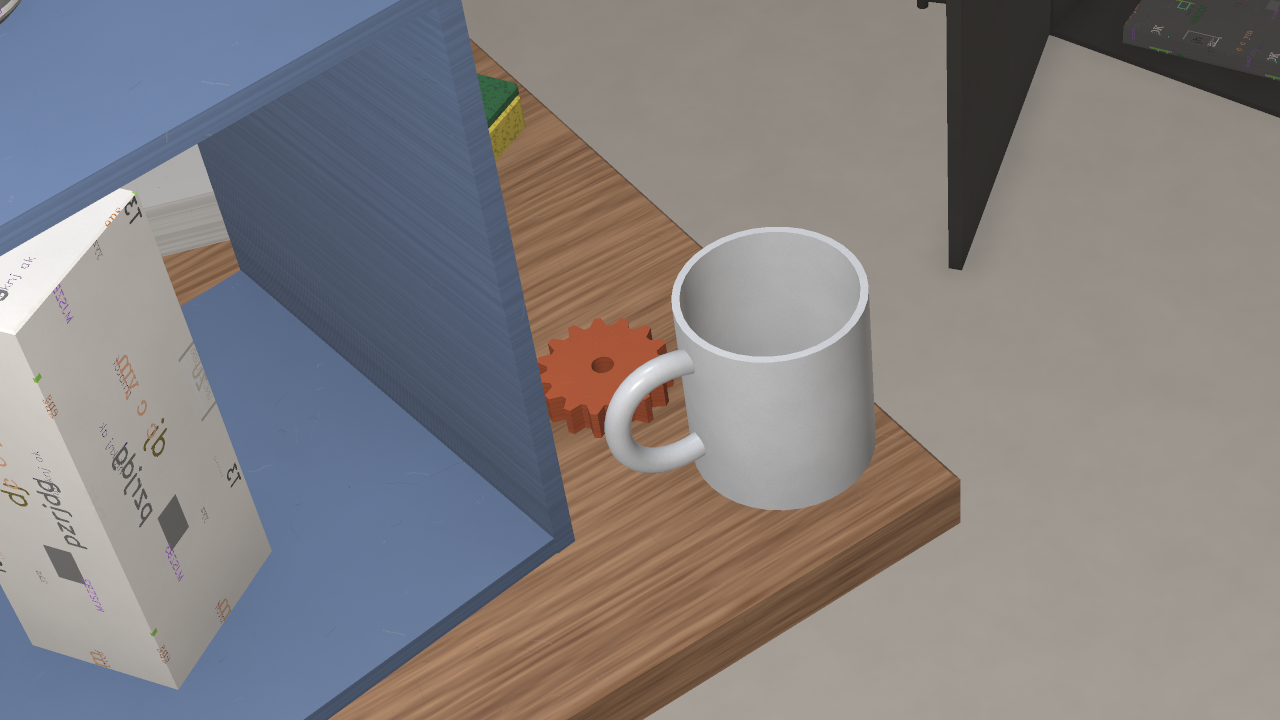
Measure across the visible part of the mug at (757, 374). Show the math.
Physical size ≈ 10.7 cm
Edge pixels: (721, 493), (803, 229)
Size in the image = sqrt((803 - 721)^2 + (493 - 229)^2) = 276 px
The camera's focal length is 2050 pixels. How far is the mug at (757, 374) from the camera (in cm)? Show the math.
Distance = focal length * physical size / size in the image = 2050 * 10.7 / 276 = 79.5 cm
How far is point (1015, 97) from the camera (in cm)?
222.0
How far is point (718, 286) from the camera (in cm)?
79.3
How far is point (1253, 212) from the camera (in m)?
2.12
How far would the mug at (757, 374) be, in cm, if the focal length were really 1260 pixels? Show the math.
Distance = focal length * physical size / size in the image = 1260 * 10.7 / 276 = 48.8 cm
